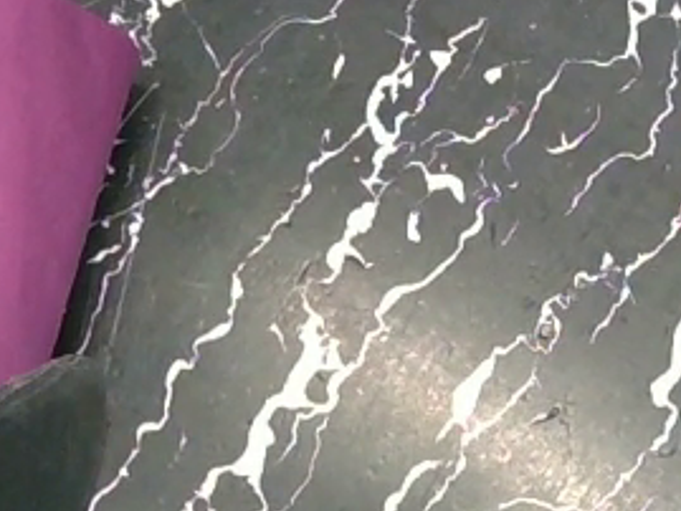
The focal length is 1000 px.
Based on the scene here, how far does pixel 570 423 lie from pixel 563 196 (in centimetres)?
8.5

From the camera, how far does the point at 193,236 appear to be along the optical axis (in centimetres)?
37.1

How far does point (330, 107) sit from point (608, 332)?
0.440ft

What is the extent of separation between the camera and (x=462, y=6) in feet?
1.270

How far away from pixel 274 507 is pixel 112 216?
12.0 cm

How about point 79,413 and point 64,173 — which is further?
point 64,173

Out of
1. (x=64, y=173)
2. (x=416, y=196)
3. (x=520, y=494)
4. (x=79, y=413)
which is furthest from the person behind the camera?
(x=416, y=196)

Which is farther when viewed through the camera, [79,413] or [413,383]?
[413,383]

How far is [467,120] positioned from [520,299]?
0.072 meters

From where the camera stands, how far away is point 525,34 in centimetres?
38.4

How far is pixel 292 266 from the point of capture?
368 mm

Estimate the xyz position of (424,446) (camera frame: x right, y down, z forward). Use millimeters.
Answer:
(30, 68, 353)

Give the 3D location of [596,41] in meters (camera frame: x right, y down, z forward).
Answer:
(0.100, -0.084, 0.383)

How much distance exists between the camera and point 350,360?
0.360 m

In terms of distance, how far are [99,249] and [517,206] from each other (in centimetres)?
15.4

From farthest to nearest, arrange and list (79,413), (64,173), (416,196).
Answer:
1. (416,196)
2. (64,173)
3. (79,413)

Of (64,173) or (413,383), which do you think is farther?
(413,383)

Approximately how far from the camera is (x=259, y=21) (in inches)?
15.28

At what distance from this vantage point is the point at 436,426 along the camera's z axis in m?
0.354

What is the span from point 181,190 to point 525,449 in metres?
0.157

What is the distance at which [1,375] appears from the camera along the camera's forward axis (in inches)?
11.98

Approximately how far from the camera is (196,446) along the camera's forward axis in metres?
0.356

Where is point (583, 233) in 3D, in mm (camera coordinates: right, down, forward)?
(91, -8, 367)
